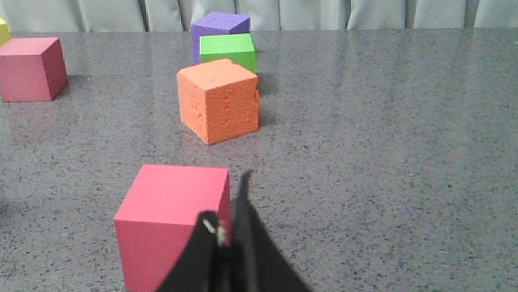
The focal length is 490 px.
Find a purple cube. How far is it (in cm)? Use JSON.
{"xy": [216, 23], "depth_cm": 63.9}
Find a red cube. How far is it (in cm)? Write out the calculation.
Position in the image: (30, 71)
Endpoints: (28, 38), (30, 100)
Size in the image = sqrt((30 - 28)^2 + (100 - 38)^2) = 62 px
Physical size: about 7.6 cm
Depth = focal length * physical size / size in the image = 490 * 7.6 / 62 = 60.1 cm
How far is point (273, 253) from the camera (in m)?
0.090
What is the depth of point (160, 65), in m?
0.680
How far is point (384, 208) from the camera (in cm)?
38.3
